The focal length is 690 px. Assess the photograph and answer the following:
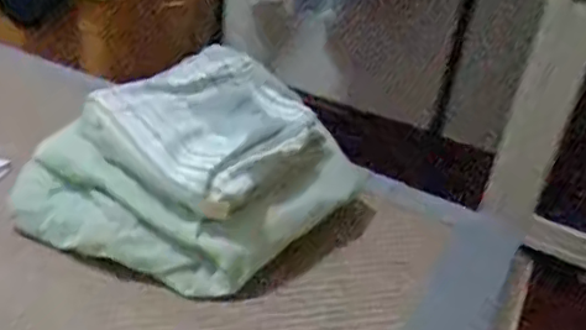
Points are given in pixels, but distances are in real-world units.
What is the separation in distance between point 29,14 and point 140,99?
5.041 ft

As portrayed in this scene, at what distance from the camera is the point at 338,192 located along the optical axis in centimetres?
58.0

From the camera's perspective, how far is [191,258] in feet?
1.69

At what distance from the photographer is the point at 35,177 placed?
0.57 metres

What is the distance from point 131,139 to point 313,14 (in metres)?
0.89

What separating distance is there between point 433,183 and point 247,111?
264 millimetres

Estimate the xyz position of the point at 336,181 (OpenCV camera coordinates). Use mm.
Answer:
(37, 14, 584)

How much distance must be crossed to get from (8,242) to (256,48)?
1.18 meters

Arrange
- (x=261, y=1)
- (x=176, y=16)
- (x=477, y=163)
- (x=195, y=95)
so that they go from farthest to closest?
1. (x=176, y=16)
2. (x=261, y=1)
3. (x=477, y=163)
4. (x=195, y=95)

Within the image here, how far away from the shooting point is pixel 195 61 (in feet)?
2.13

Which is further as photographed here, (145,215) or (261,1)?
(261,1)

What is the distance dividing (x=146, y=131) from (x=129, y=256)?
0.10 m

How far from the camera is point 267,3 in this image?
157.1cm

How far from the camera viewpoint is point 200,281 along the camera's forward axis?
515mm

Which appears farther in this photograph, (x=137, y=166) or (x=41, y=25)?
(x=41, y=25)

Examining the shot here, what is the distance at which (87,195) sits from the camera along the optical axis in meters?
0.55

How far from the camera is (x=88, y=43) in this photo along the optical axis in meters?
1.95

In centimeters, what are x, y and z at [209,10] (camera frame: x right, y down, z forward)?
(-22.6, -41.9, 186.2)

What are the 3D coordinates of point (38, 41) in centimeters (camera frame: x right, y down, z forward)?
(-72.8, -35.4, 196.1)

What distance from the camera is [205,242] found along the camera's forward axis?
51.3 cm

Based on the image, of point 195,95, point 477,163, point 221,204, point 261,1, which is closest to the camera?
point 221,204

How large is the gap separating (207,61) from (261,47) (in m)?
1.02

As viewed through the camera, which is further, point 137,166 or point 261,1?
point 261,1
